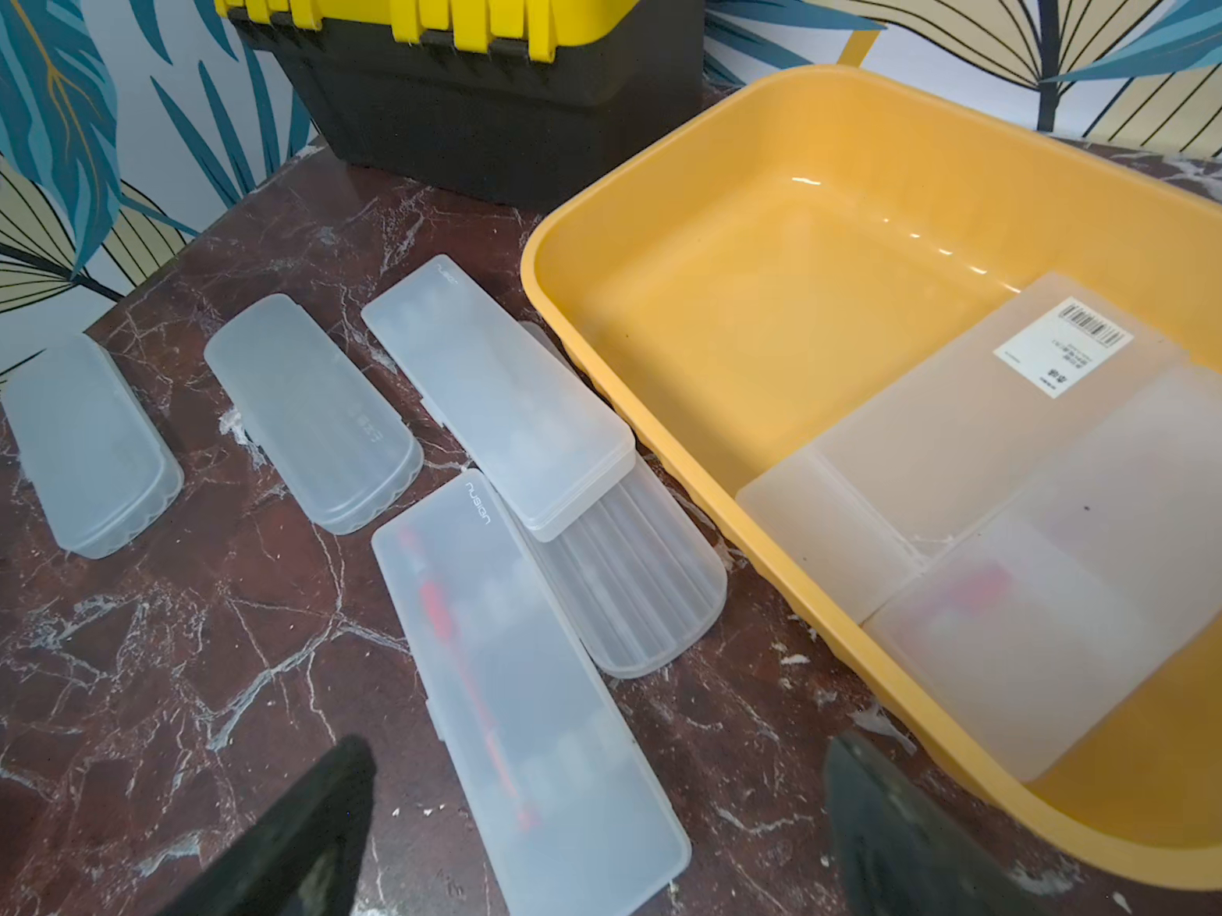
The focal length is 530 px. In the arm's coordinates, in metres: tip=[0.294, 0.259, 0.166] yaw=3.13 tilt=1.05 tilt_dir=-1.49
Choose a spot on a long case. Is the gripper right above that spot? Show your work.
Long case: at (523, 704)
Spot straight below the gripper: (649, 799)
Gap right in the image ≈ -0.054 m
Gap up in the image ≈ 0.033 m
Image right, in the arm's axes = (cos(yaw), sin(yaw)) = (cos(3.13), sin(3.13)) = (-1.000, 0.012)
Image up, in the arm's axes = (-sin(yaw), cos(yaw)) = (-0.012, -1.000)
Move = gap right * image right + gap up * image up = -0.054 * (-1.000, 0.012) + 0.033 * (-0.012, -1.000) = (0.054, -0.034) m
Target = tip + move = (0.294, 0.259) + (0.054, -0.034) = (0.348, 0.225) m
Distance to move = sqrt(0.054^2 + (-0.034)^2) = 0.064 m
Lined up (within 0.02 m)? 0.064 >= 0.02, so no
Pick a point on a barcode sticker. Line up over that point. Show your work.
Barcode sticker: at (1063, 347)
Spot straight below the gripper: (649, 799)
Gap right in the image ≈ 0.209 m
Gap up in the image ≈ 0.173 m
Image right, in the arm's axes = (cos(yaw), sin(yaw)) = (cos(3.13), sin(3.13)) = (-1.000, 0.012)
Image up, in the arm's axes = (-sin(yaw), cos(yaw)) = (-0.012, -1.000)
Move = gap right * image right + gap up * image up = 0.209 * (-1.000, 0.012) + 0.173 * (-0.012, -1.000) = (-0.211, -0.170) m
Target = tip + move = (0.294, 0.259) + (-0.211, -0.170) = (0.083, 0.089) m
Distance to move = sqrt((-0.211)^2 + (-0.170)^2) = 0.271 m
Already lined up (within 0.02 m)? 0.271 >= 0.02, so no
